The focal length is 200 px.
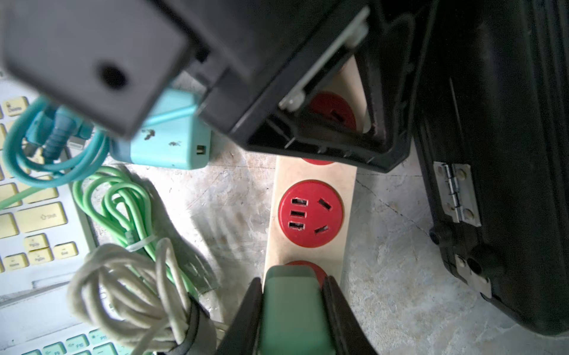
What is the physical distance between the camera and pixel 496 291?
0.105 m

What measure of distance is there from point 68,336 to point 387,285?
0.760 ft

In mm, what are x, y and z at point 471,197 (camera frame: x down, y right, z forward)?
(11, 94, 103)

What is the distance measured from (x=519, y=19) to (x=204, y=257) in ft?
0.641

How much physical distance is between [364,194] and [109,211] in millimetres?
175

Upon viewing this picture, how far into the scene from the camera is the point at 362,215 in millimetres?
146

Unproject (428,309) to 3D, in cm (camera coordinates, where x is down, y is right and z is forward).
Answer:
(9.9, 11.0, 15.8)

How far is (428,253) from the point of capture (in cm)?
15.3

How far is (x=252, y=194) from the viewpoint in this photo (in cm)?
13.9

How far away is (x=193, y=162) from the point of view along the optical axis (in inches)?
4.23

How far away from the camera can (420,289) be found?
0.156 metres

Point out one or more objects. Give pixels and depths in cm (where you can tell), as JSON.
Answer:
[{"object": "off-white cable coil", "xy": [123, 282]}, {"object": "pale green plastic charger plug", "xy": [292, 313], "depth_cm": 7.7}, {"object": "bundled green cable", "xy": [123, 208]}, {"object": "black hard case", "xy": [492, 122], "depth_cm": 8.5}, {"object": "beige power strip", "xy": [314, 172], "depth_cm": 11.1}, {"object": "teal charger block", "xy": [166, 141], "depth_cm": 10.2}]

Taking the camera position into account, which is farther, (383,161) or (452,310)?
(452,310)

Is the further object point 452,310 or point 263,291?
point 452,310

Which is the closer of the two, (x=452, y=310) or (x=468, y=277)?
(x=468, y=277)

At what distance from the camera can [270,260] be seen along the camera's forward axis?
0.380 feet

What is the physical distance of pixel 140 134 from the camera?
0.103 m

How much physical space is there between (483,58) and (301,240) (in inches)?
4.40
